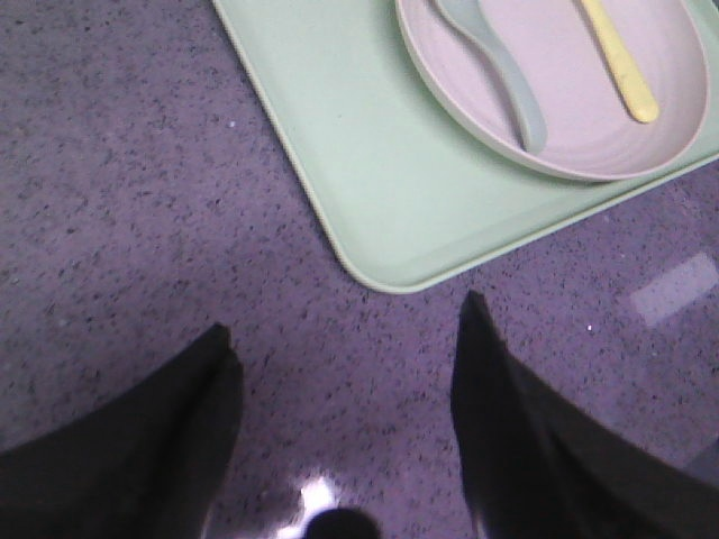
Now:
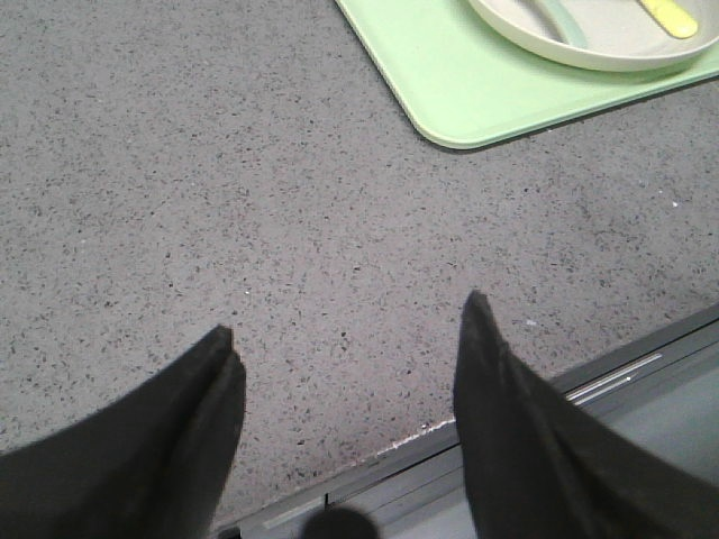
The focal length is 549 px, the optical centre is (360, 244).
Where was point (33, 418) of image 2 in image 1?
out of view
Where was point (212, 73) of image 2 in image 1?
[36, 149]
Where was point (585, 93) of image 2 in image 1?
[539, 199]
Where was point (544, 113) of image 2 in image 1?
[491, 230]
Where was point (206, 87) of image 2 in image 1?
[25, 175]
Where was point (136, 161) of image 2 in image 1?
out of view
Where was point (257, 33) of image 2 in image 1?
[108, 73]
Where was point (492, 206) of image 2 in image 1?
[431, 374]
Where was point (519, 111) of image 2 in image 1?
[463, 225]
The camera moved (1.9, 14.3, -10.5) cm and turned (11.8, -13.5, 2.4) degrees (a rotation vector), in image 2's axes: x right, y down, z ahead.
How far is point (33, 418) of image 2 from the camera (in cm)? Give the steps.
Same point in image 1: out of view, so can't triangulate
Depth by eye ~ 26.6 cm
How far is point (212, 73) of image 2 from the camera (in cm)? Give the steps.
Same point in image 1: (36, 149)
Lens distortion: small
Corrected for the turn = (36, 149) rotated by (-11.8, 13.5, -2.4) degrees = (193, 277)
Disparity in y = 277 - 73 = 204 px
Pixels from centre = 277 - 244 = 33 px
Depth = (focal length * move down - pixels from centre * move ahead) / disparity = (549 * 14.3 - 33 * (-10.5)) / 204 = (7850.7 - (-346.5)) / 204 = 8197.2 / 204 = 40.2 cm
